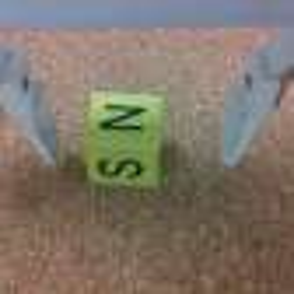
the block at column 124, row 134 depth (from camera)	7 in
